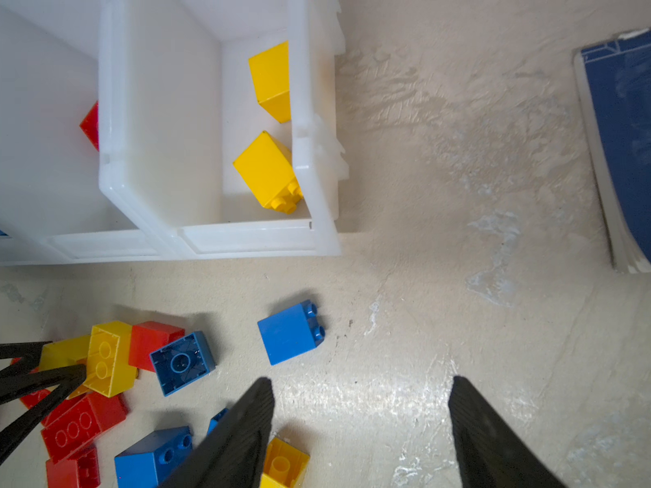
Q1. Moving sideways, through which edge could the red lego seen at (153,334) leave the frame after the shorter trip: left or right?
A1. left

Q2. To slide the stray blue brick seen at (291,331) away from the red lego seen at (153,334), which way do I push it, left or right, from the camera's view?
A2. right

